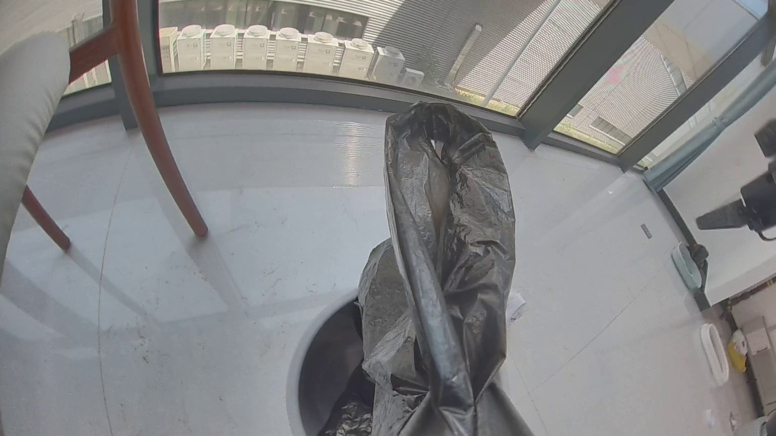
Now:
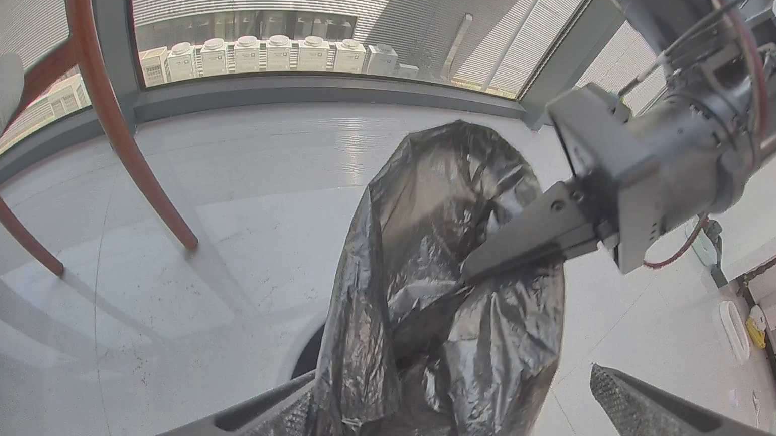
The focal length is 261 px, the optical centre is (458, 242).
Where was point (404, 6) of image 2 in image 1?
[418, 17]
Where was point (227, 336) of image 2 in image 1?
[231, 321]
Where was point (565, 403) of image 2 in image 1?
[540, 405]
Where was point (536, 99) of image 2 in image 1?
[536, 117]
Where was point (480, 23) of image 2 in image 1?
[489, 38]
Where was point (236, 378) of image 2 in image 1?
[237, 361]
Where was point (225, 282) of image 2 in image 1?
[231, 270]
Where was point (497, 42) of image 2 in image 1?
[504, 57]
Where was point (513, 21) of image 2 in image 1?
[521, 38]
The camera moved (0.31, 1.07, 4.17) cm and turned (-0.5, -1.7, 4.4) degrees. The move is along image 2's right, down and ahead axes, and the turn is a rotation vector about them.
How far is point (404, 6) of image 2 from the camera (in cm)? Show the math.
Same point in image 1: (418, 17)
Lens distortion: too large to triangulate
Depth by eye ≈ 58.9 cm
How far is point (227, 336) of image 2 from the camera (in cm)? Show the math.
Same point in image 1: (231, 321)
Lens distortion: too large to triangulate
Depth by eye ≈ 31.6 cm
